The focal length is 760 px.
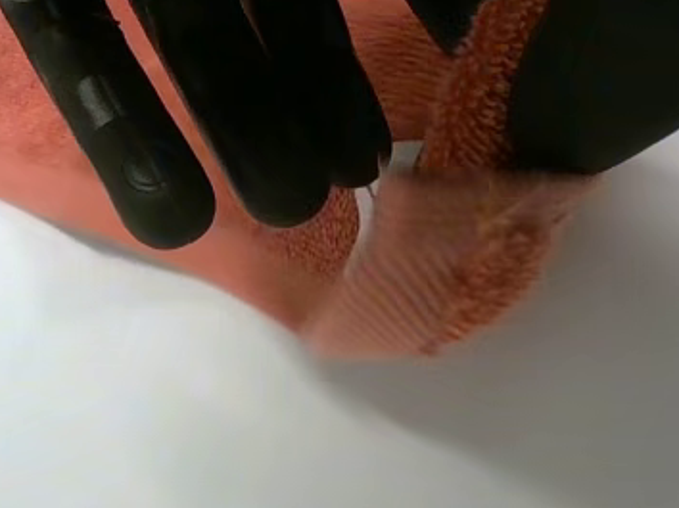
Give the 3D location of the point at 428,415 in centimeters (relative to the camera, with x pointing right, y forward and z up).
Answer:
(2.0, 17.0, -3.6)

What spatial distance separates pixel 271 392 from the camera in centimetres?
18.9

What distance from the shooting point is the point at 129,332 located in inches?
8.56

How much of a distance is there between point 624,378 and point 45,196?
198mm

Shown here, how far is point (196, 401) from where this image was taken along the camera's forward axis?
19.8cm

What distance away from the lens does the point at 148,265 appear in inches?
8.77

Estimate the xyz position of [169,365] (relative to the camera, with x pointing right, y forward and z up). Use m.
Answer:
(-0.046, 0.206, -0.030)

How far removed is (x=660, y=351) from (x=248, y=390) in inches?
3.88

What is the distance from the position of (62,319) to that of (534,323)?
144 mm

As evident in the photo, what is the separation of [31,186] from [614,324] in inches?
7.94

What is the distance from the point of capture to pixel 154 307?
21.6 cm

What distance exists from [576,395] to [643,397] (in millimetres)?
14

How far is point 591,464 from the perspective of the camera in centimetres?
15.5

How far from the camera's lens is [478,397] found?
6.58 inches

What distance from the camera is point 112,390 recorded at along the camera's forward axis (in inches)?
8.40

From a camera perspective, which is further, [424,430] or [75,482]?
[75,482]

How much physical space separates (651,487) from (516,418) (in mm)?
30

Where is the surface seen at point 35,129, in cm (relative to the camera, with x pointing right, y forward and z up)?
(-11.0, 27.5, 4.5)

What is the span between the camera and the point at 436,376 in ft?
0.57

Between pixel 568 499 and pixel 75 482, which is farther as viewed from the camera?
pixel 75 482
